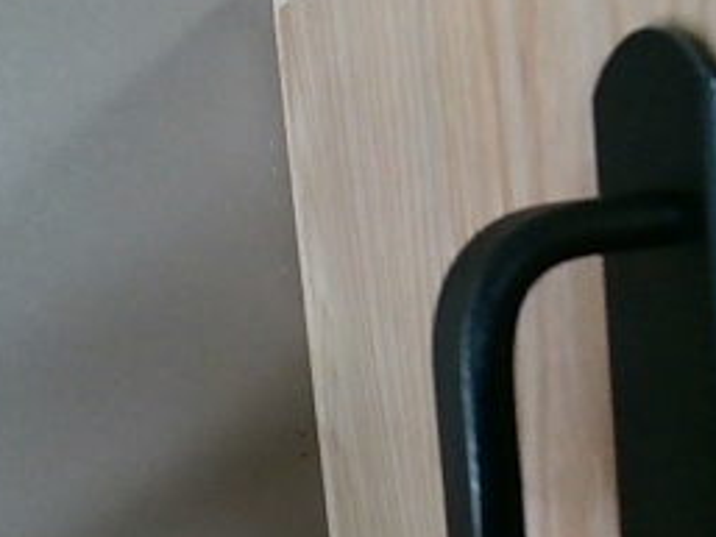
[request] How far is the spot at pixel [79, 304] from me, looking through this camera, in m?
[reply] Around 0.350 meters
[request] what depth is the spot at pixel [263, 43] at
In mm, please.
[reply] Around 366 millimeters
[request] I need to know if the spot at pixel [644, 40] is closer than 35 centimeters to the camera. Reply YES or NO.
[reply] YES
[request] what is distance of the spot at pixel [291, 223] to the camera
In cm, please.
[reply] Around 37.2 centimeters
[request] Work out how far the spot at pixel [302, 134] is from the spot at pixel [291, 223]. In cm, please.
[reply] Around 3.6 centimeters
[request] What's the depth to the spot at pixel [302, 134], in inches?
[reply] Around 13.7 inches
